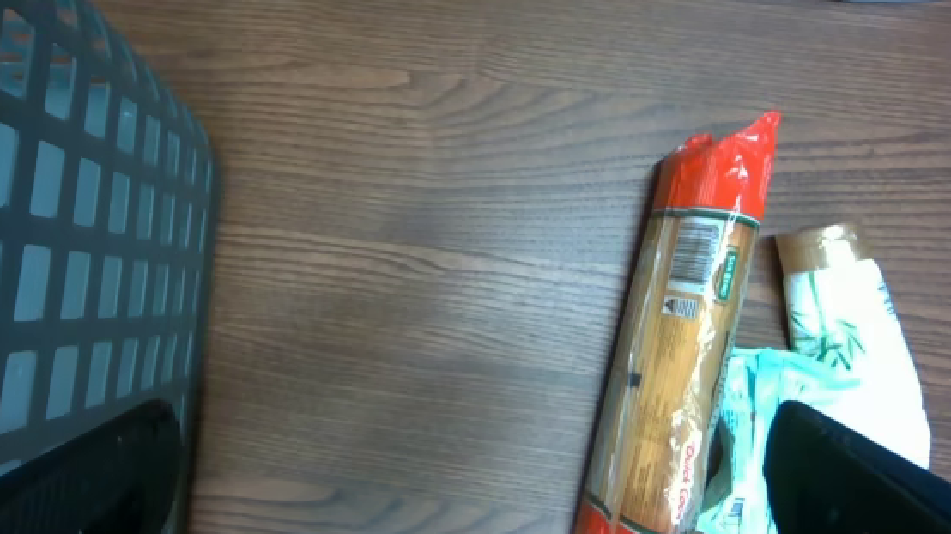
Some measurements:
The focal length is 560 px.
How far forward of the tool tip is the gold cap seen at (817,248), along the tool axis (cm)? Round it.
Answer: Around 23 cm to go.
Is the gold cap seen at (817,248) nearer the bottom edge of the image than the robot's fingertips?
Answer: No.
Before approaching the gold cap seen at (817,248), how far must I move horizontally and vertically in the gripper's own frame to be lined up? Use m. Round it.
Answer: The gripper should go 0.22 m to the right and 0.08 m down.
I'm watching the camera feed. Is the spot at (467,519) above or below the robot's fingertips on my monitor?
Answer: In the image, the spot at (467,519) is below the robot's fingertips.
